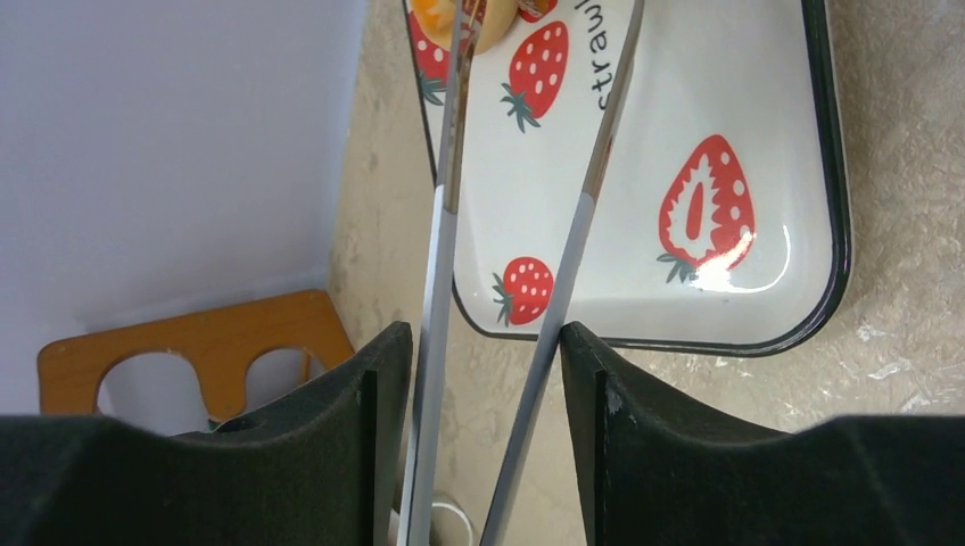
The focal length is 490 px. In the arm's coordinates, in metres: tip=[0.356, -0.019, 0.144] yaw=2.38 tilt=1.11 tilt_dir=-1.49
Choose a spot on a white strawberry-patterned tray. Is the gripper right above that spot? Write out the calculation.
White strawberry-patterned tray: at (715, 267)
Going straight down, the gripper lands at: (486, 331)
Error right in the image ≈ -0.003 m
Error up in the image ≈ 0.003 m
Image right, in the arm's axes = (cos(yaw), sin(yaw)) = (cos(2.38), sin(2.38)) = (-0.724, 0.690)
Image up, in the arm's axes = (-sin(yaw), cos(yaw)) = (-0.690, -0.724)
Move = error right · image right + error up · image up = -0.003 · (-0.724, 0.690) + 0.003 · (-0.690, -0.724) = (0.000, -0.004) m
Target = tip + move = (0.356, -0.019) + (0.000, -0.004) = (0.356, -0.023) m
Length of the move = √(0.000² + (-0.004)²) = 0.004 m
Lined up (within 0.02 m)? 0.004 < 0.02, so yes
